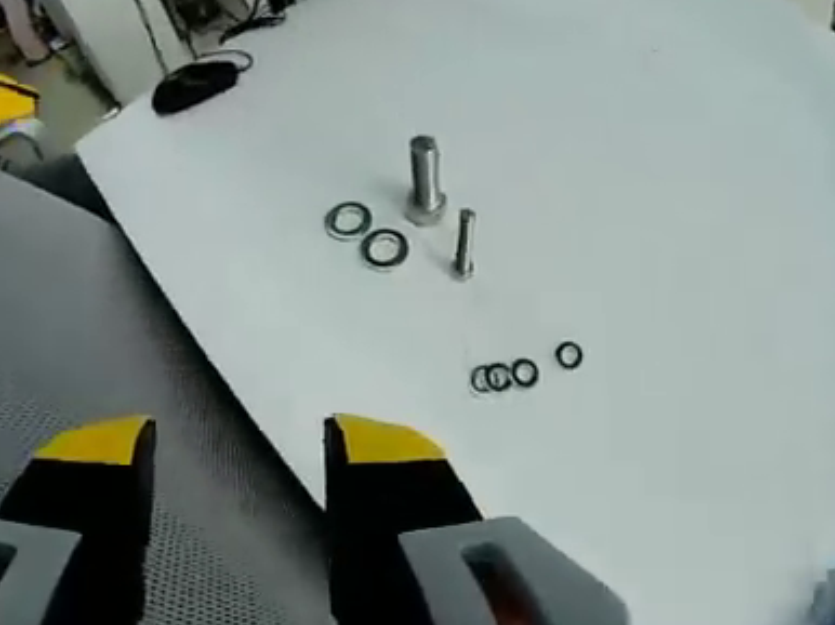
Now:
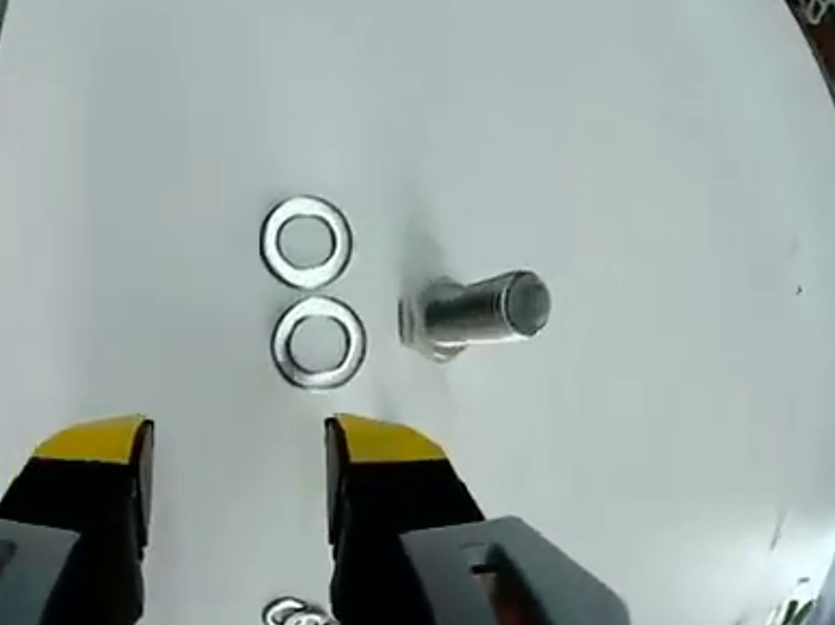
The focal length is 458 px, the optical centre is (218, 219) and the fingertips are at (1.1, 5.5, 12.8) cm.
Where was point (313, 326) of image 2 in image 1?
[376, 247]
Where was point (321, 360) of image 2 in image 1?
[389, 256]
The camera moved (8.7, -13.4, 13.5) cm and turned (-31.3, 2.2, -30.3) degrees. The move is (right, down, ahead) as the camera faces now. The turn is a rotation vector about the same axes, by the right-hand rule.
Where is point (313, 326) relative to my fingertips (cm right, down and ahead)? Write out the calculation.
Match in image 1: (376, 247)
Lens distortion: small
Without the rotation = (376, 247) rotated by (31.3, -2.2, 30.3) degrees = (398, 75)
Shift in y = 75 − 326 = -251 px
Pixels from centre = 75 − 219 = -144 px
Depth = (focal length × move down − pixels from centre × move ahead) / shift = (458 × (-13.4) − (-144) × 13.5) / (-251) = (-6137.2 − (-1944)) / (-251) = -4193.2 / (-251) = 16.7 cm
Right of the camera ≈ 3.6 cm
Down from the camera ≈ 4.0 cm
Offset = (right, down, depth) − fingertips = (3.6, 4.0, 16.7) − (1.1, 5.5, 12.8) = (2.5, -1.5, 3.9) cm
Between the fingers? no
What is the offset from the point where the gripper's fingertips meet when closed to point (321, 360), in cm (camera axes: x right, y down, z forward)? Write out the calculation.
Match in image 1: (389, 256)
Lens distortion: small
Without the rotation = (389, 256) rotated by (31.3, -2.2, 30.3) degrees = (402, 90)
Shift in y = 90 − 360 = -270 px
Pixels from centre = 90 − 219 = -129 px
Depth = (focal length × move down − pixels from centre × move ahead) / shift = (458 × (-13.4) − (-129) × 13.5) / (-270) = (-6137.2 − (-1741.5)) / (-270) = -4395.7 / (-270) = 16.3 cm
Right of the camera ≈ 3.8 cm
Down from the camera ≈ 5.3 cm
Offset = (right, down, depth) − fingertips = (3.8, 5.3, 16.3) − (1.1, 5.5, 12.8) = (2.7, -0.2, 3.5) cm
Between the fingers? no
